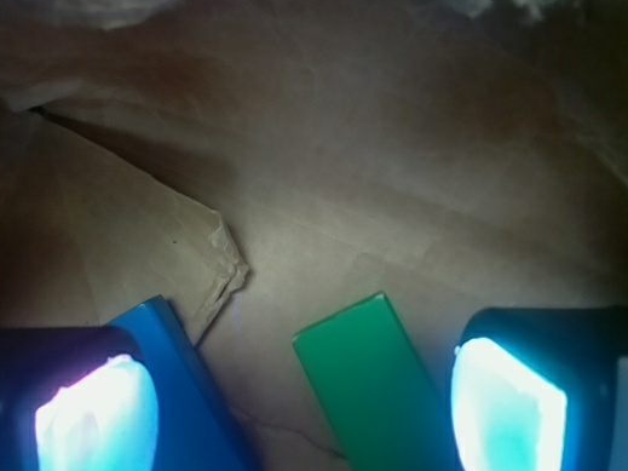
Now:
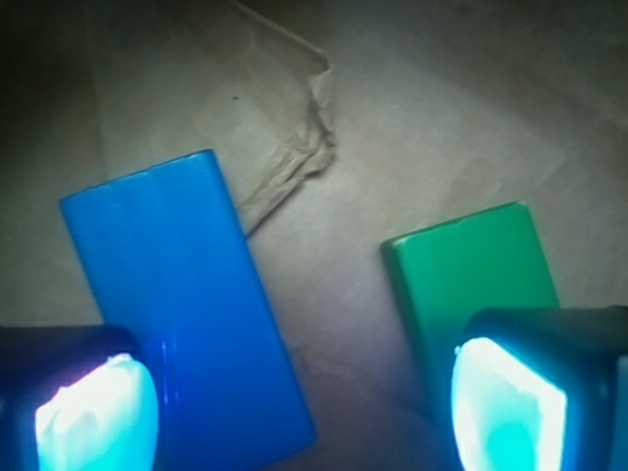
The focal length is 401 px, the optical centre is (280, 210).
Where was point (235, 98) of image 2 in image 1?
[174, 243]
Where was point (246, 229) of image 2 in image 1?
[194, 341]
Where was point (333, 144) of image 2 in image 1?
[245, 267]
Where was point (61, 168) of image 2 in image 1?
[67, 313]
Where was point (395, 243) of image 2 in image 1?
[292, 340]
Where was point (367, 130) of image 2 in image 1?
[271, 249]
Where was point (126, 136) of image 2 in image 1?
[106, 283]
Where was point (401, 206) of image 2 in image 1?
[305, 302]
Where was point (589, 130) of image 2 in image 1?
[441, 218]
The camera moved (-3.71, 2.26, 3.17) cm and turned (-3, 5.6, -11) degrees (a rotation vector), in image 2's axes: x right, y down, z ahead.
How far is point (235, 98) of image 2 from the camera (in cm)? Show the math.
In image 1: (174, 243)
Lens distortion: small
With the camera's turn undone = (174, 243) rotated by (3, -5.6, 11) degrees = (129, 197)
Disparity in x = 129 - 235 = -106 px
Pixels from centre = 129 - 280 = -151 px
Depth = (focal length · move right - pixels from centre · move ahead) / disparity = (401 · (-3.71) - (-151) · 3.17) / (-106) = (-1487.71 - (-478.67)) / (-106) = -1009.04 / (-106) = 9.5 cm
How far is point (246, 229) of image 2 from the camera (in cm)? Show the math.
In image 1: (194, 341)
Lens distortion: small
With the camera's turn undone = (194, 341) rotated by (3, -5.6, 11) degrees = (132, 299)
Disparity in x = 132 - 246 = -114 px
Pixels from centre = 132 - 280 = -148 px
Depth = (focal length · move right - pixels from centre · move ahead) / disparity = (401 · (-3.71) - (-148) · 3.17) / (-114) = (-1487.71 - (-469.16)) / (-114) = -1018.55 / (-114) = 8.9 cm
